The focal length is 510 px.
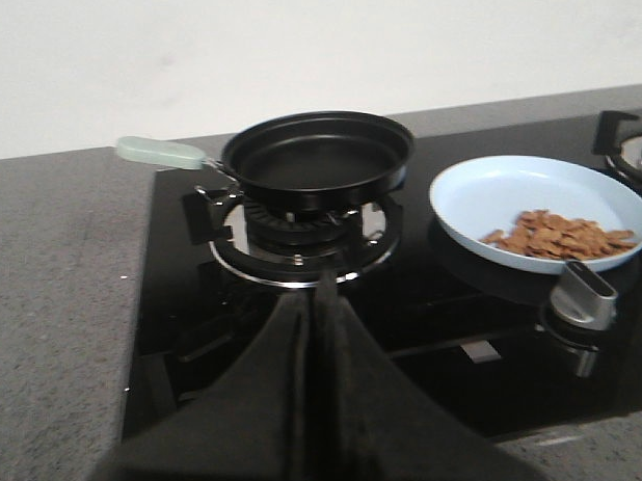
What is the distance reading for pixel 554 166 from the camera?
20.64 inches

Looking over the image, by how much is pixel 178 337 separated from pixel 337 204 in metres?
0.150

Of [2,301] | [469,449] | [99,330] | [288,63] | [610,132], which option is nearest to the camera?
[469,449]

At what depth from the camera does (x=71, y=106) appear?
24.72 inches

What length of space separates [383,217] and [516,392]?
7.84 inches

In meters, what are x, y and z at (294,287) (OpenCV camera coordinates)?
(-0.021, 0.037, 0.407)

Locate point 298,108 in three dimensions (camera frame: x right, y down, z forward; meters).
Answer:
(-0.031, -0.182, 0.693)

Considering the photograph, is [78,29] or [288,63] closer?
[78,29]

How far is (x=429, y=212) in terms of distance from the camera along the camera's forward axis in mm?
495

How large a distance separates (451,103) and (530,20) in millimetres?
148

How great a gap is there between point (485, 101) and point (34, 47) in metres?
0.598

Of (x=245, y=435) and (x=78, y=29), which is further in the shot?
(x=78, y=29)

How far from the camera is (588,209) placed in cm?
48.3

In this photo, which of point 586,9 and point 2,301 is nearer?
point 2,301

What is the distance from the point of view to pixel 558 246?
416 millimetres

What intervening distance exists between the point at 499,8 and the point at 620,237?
0.391 m

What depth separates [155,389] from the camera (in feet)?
1.101

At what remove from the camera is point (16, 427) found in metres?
0.319

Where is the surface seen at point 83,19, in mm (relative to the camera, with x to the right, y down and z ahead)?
(-272, -254, 577)

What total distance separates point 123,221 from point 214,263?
0.440 ft

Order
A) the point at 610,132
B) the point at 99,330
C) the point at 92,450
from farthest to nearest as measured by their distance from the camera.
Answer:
the point at 610,132 > the point at 99,330 > the point at 92,450

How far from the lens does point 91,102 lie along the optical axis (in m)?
0.631

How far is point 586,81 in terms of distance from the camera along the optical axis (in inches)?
30.13
